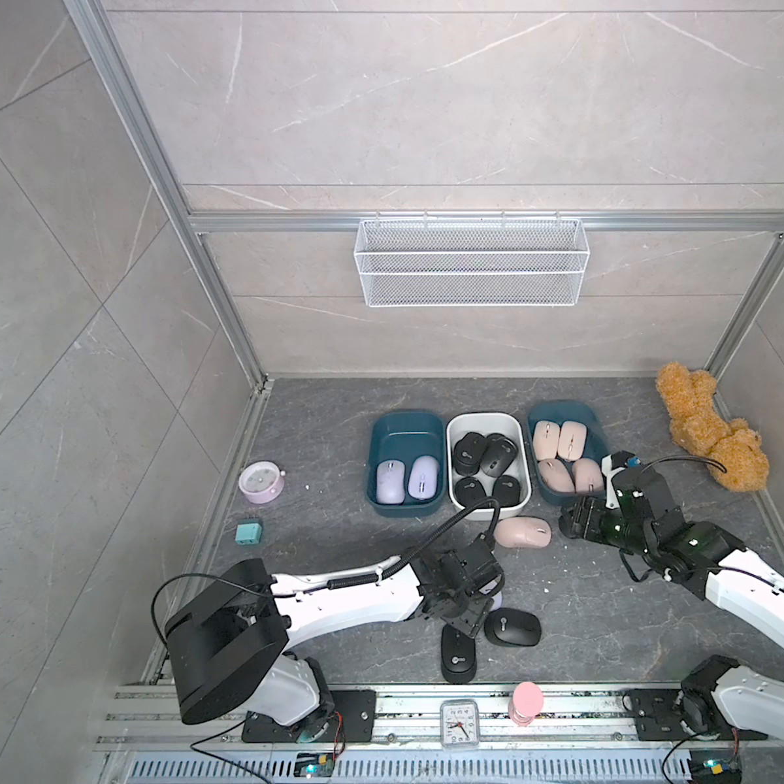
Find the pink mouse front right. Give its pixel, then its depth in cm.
(552, 472), 100.4 cm
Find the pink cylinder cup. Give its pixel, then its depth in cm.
(526, 700), 68.9 cm
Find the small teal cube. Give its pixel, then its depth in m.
(247, 533), 0.933 m
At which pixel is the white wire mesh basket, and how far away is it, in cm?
(403, 268), 90.2 cm
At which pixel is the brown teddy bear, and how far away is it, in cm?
(735, 454), 96.4 cm
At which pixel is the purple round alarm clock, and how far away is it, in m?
(262, 482), 1.004 m
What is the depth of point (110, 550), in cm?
75.8
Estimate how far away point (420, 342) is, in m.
1.19
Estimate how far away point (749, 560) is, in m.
0.54
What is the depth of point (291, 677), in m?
0.58
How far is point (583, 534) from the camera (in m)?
0.71
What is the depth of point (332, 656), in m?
0.81
